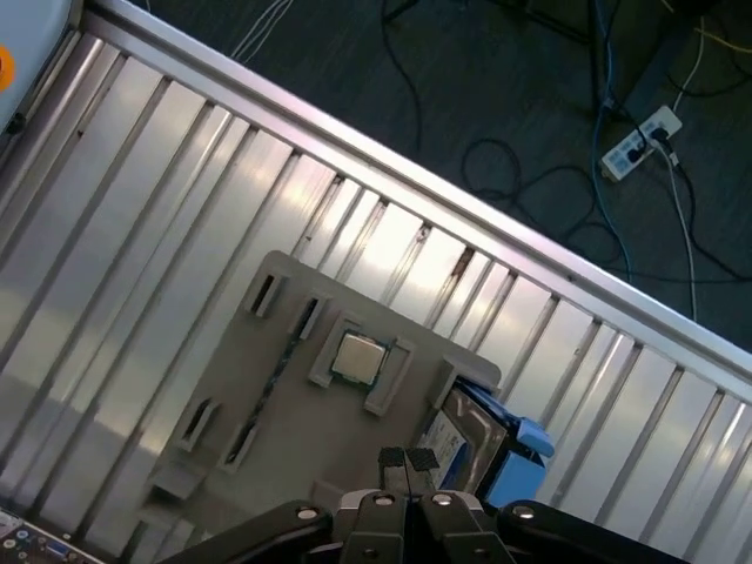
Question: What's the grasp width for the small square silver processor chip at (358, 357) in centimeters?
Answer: 3.3 cm

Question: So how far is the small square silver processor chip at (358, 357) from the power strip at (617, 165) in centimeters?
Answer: 116.2 cm

